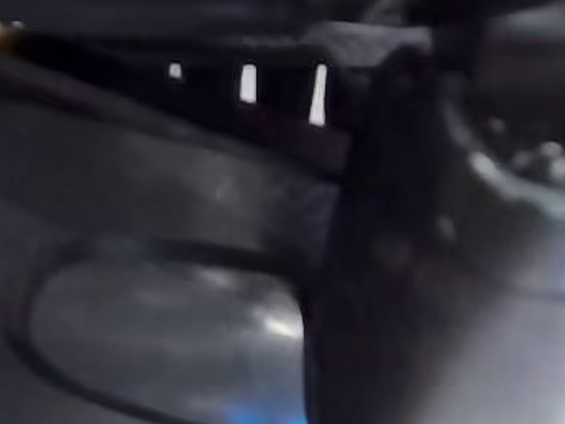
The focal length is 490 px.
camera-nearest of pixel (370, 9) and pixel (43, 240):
pixel (370, 9)
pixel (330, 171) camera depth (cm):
9
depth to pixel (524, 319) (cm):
5
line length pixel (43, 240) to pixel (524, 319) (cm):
8
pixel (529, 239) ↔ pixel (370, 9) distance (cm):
3
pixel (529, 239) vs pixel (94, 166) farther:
pixel (94, 166)
